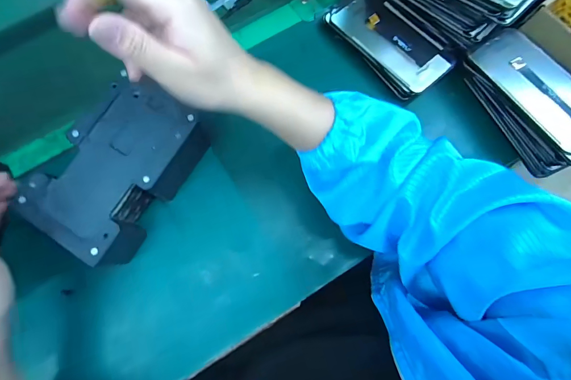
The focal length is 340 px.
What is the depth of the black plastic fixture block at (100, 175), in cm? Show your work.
Edges: (167, 94), (56, 243)
Real size ≈ 21.1 cm
Size in pixels = sqrt((167 - 56)^2 + (243 - 94)^2) = 186 px
Depth = focal length * real size / size in pixels = 340 * 21.1 / 186 = 38.6 cm
